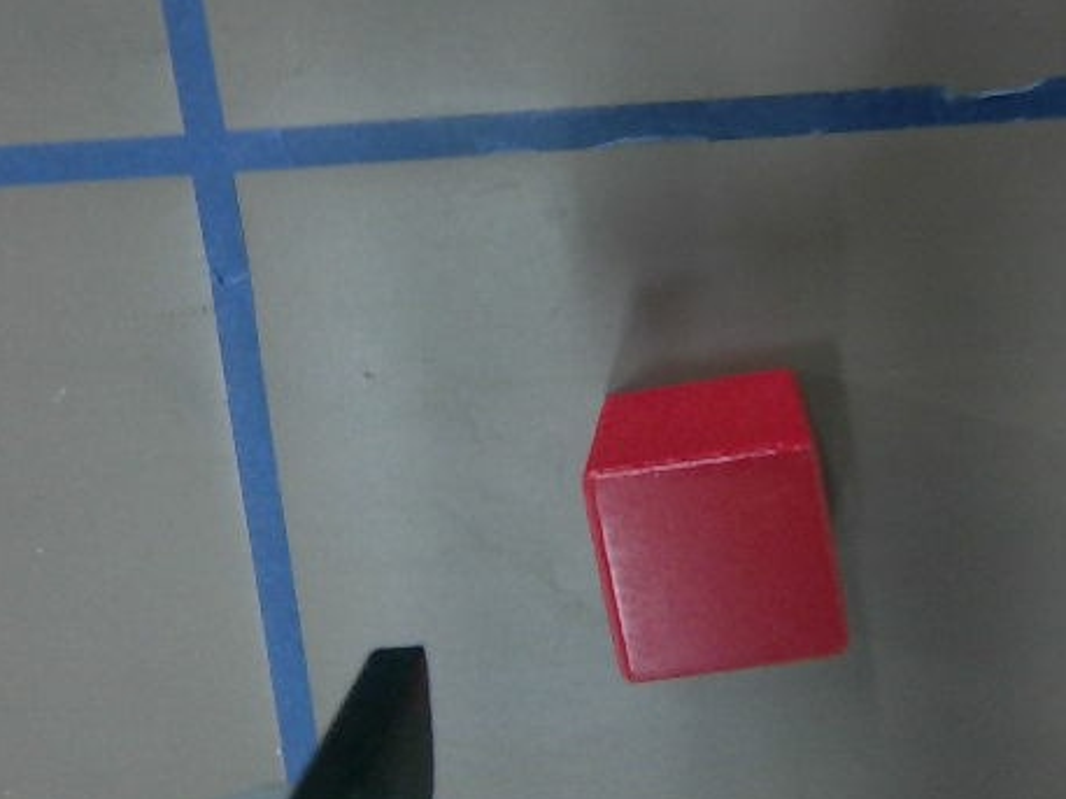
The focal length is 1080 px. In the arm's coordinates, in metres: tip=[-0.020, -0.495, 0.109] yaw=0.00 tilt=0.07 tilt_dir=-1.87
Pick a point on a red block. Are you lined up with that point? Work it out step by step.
Red block: pixel (711, 522)
Where the gripper would land: (736, 511)
Gap right in the image ≈ -0.006 m
Gap up in the image ≈ -0.002 m
Image right, in the arm's axes = (cos(yaw), sin(yaw)) = (cos(0.00), sin(0.00)) = (1.000, 0.000)
Image up, in the arm's axes = (-sin(yaw), cos(yaw)) = (0.000, 1.000)
Move = gap right · image right + gap up · image up = -0.006 · (1.000, 0.000) + (-0.002) · (0.000, 1.000) = (-0.006, -0.002) m
Goal = tip + move = (-0.020, -0.495) + (-0.006, -0.002) = (-0.026, -0.497) m
Distance to move = √((-0.006)² + (-0.002)²) = 0.006 m
Lined up (within 0.02 m)? 0.006 < 0.02, so yes
